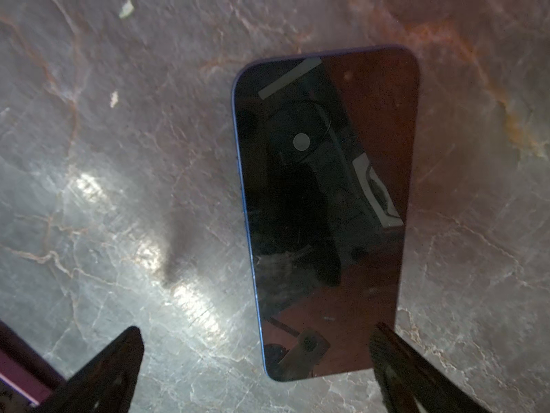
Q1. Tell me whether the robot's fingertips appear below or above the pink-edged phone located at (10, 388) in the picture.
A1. above

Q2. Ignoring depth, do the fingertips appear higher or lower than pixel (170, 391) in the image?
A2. higher

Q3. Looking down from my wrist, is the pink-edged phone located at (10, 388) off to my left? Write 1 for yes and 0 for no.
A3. 1

